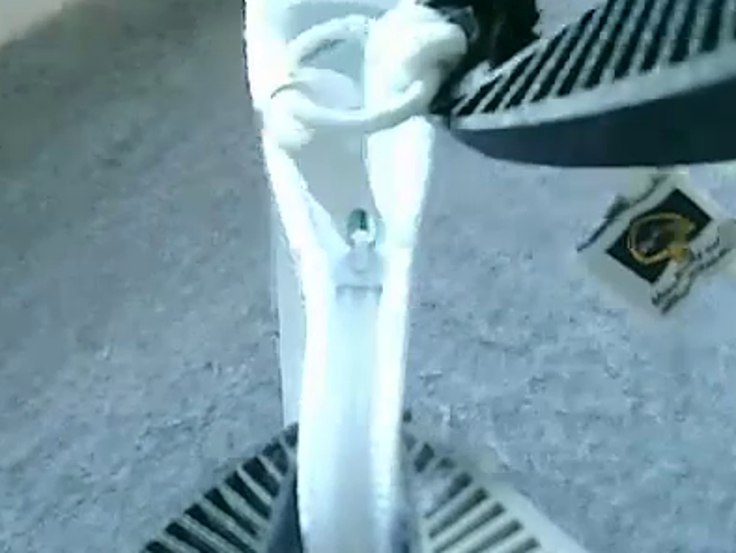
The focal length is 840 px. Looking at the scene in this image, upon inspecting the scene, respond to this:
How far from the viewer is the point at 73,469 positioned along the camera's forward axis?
0.35 metres

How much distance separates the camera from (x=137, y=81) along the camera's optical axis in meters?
0.49

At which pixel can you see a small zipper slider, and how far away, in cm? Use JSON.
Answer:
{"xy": [357, 226], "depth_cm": 13.0}

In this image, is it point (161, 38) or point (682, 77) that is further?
point (161, 38)

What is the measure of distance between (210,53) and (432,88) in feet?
1.28

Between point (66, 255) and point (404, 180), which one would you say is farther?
point (66, 255)

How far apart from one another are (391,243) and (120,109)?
0.39 meters

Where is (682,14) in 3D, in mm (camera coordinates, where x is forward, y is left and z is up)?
(94, -34, 29)

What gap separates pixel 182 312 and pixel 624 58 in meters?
0.32

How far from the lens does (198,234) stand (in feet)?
1.37

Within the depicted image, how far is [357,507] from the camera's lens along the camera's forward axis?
0.11 meters

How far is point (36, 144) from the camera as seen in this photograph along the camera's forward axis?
0.47 meters

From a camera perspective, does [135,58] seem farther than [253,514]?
Yes

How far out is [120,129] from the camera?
0.47 meters

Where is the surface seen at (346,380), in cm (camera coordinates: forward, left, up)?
(12.0, 0.3, -1.5)

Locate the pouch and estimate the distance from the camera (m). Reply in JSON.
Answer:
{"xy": [346, 385], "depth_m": 0.120}

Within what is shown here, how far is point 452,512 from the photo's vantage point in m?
0.10

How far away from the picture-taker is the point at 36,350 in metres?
0.39
